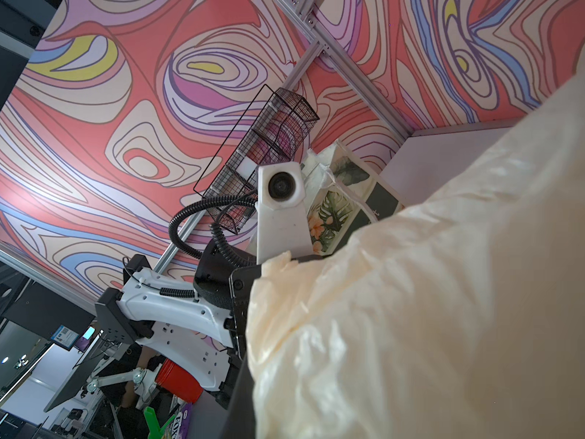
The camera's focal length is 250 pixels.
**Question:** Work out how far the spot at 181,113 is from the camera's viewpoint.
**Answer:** 67.9 cm

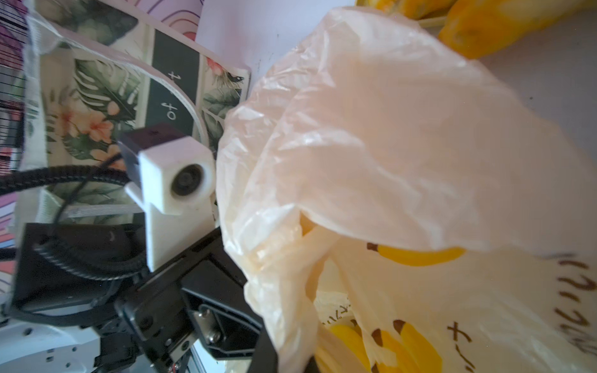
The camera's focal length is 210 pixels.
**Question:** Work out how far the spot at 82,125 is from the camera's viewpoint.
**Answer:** 21.8 cm

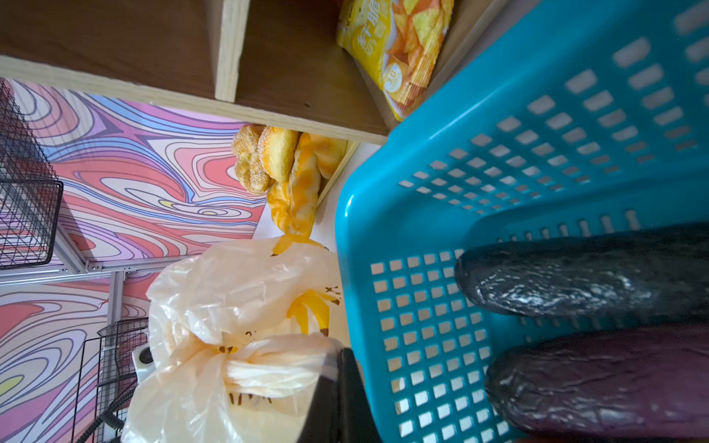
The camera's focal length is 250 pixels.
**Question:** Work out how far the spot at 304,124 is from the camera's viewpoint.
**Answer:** 19.0 cm

